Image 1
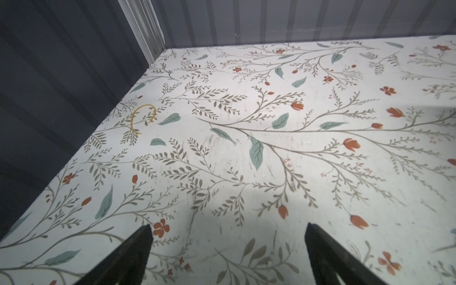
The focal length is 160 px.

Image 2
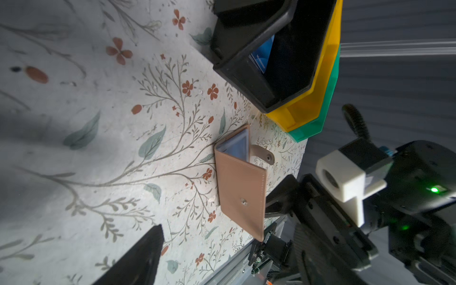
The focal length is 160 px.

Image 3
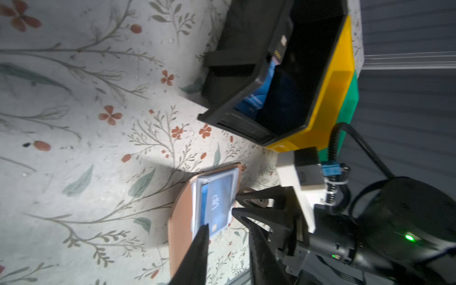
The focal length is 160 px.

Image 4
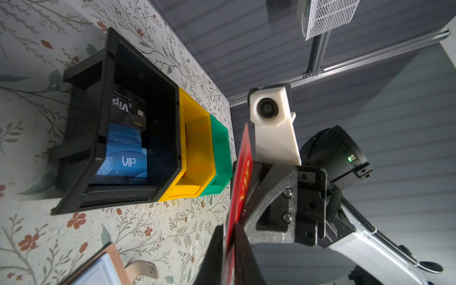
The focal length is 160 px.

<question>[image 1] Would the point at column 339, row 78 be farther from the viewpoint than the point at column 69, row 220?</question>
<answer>yes</answer>
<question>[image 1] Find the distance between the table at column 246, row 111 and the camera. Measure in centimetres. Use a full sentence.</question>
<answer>The distance between the lens and the table at column 246, row 111 is 21.7 centimeters.</answer>
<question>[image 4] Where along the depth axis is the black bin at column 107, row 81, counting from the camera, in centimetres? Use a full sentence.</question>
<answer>The distance between the camera and the black bin at column 107, row 81 comes out to 16.1 centimeters.</answer>
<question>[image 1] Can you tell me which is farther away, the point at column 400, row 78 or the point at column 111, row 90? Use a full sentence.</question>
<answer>Of the point at column 400, row 78 and the point at column 111, row 90, the more remote from the camera is the point at column 111, row 90.</answer>
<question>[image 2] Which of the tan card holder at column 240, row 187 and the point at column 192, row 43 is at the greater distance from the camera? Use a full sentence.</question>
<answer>Between the tan card holder at column 240, row 187 and the point at column 192, row 43, the greater distance from the camera belongs to the tan card holder at column 240, row 187.</answer>
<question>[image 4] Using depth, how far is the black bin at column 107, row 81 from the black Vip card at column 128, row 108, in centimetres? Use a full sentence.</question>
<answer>The distance of the black bin at column 107, row 81 from the black Vip card at column 128, row 108 is about 9.3 centimeters.</answer>
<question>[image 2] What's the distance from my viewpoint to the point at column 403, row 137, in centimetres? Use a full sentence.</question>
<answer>The distance from the camera to the point at column 403, row 137 is 59.0 centimeters.</answer>
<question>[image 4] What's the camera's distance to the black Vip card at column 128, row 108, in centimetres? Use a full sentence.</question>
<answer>Measured from the camera, the black Vip card at column 128, row 108 is 24.7 centimeters away.</answer>
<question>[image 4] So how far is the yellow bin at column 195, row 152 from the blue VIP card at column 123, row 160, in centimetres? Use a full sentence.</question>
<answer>The 3D distance between the yellow bin at column 195, row 152 and the blue VIP card at column 123, row 160 comes to 16.6 centimeters.</answer>
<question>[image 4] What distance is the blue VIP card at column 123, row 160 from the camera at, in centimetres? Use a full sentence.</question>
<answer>Seen from the camera, the blue VIP card at column 123, row 160 lies at a depth of 22.3 centimeters.</answer>
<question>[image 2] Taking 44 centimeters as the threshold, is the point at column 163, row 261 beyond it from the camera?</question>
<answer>no</answer>
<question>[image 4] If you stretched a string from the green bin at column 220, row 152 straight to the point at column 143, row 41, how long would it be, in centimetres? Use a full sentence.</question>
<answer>The segment joining the green bin at column 220, row 152 and the point at column 143, row 41 has a length of 31.3 centimeters.</answer>
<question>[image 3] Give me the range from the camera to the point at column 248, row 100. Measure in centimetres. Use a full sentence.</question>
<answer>Relative to the camera, the point at column 248, row 100 sits at a depth of 20.4 centimeters.</answer>
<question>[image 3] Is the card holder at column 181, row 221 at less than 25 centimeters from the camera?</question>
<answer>yes</answer>
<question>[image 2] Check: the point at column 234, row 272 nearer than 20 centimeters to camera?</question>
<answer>no</answer>
